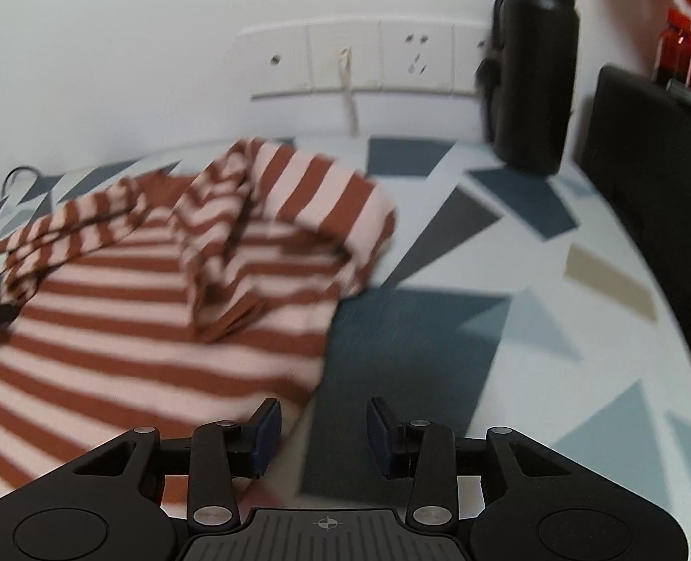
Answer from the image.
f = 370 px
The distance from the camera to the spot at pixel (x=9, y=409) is 0.167 metres.
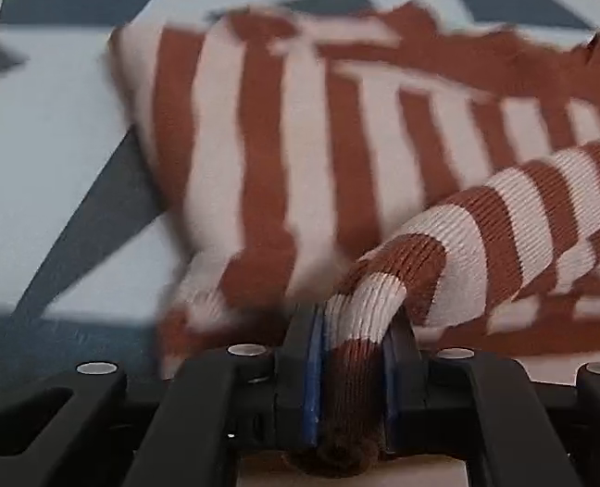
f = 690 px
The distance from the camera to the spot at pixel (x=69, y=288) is 0.189 metres.
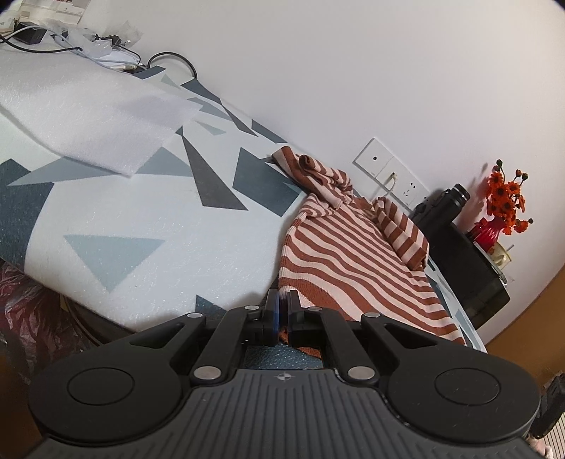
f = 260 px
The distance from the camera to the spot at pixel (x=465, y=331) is 0.462 metres.
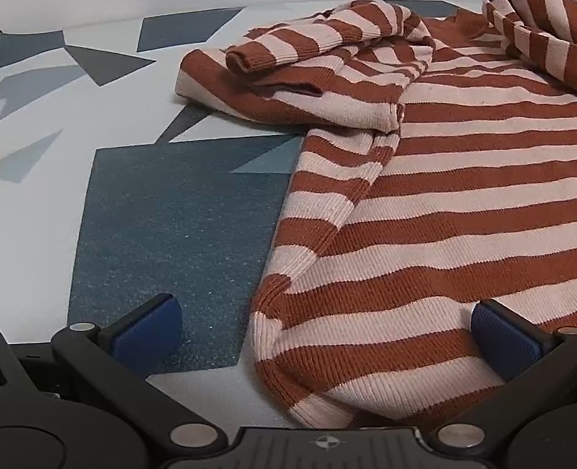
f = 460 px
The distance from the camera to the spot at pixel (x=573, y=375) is 0.072 metres.
